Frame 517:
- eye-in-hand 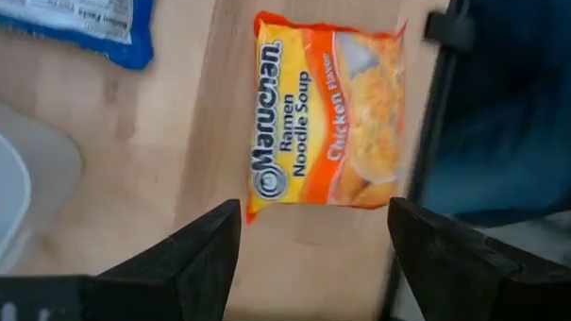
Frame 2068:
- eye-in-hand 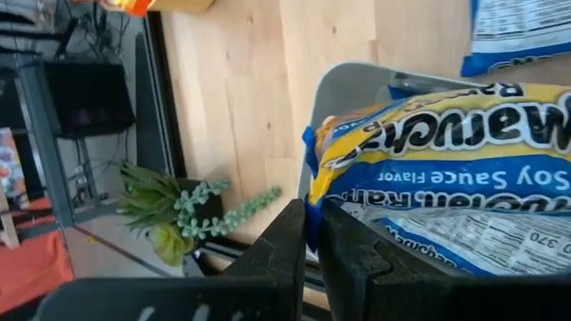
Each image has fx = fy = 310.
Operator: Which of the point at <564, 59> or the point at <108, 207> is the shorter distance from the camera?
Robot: The point at <564, 59>
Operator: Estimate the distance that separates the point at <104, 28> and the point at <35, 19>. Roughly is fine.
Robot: About 793 millimeters
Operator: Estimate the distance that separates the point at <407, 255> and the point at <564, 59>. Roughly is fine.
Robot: About 190 millimeters
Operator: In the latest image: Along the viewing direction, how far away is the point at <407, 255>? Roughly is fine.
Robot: About 64 millimeters
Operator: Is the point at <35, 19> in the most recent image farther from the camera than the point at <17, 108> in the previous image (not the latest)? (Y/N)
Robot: Y
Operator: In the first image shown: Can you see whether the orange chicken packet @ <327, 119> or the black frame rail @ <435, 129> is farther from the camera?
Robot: The black frame rail
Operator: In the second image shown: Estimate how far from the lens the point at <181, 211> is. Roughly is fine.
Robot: About 344 millimeters
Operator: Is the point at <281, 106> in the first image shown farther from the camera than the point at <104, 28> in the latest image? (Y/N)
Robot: N
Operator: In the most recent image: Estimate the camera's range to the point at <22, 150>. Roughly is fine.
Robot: About 3517 millimeters
